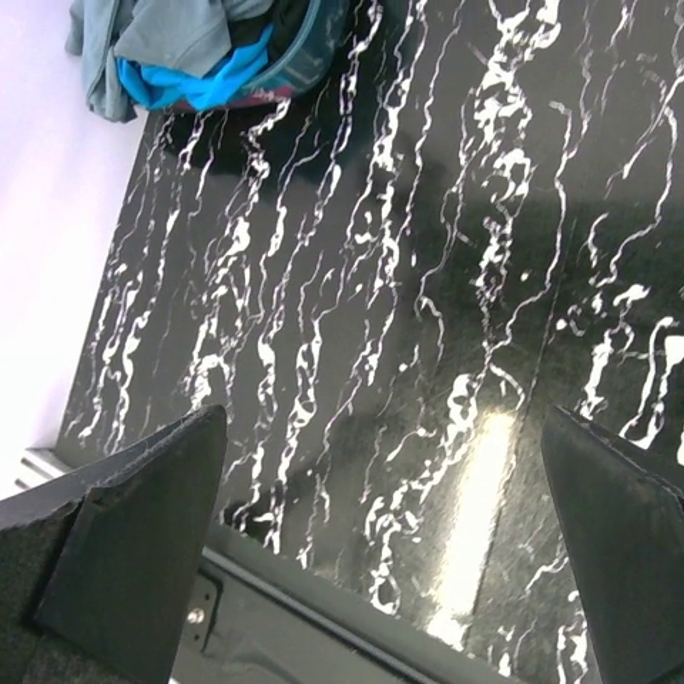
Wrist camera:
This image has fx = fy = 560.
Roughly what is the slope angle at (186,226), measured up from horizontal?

~0°

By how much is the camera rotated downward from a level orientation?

~54°

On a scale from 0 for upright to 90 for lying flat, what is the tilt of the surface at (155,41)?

~58°

